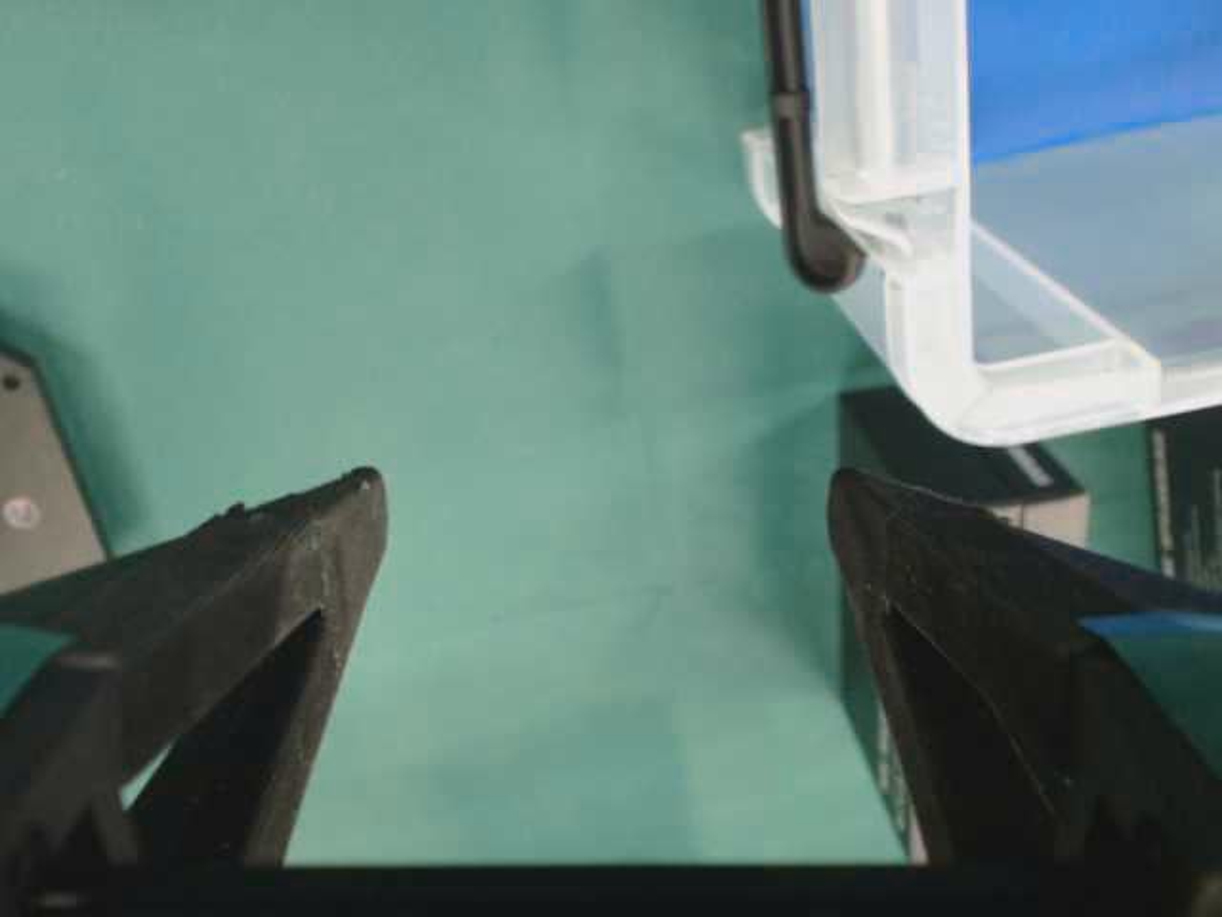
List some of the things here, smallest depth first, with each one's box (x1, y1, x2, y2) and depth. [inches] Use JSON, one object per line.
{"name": "clear plastic bin", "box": [806, 0, 1222, 445], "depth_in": 14.1}
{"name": "black box", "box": [840, 388, 1088, 862], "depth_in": 16.0}

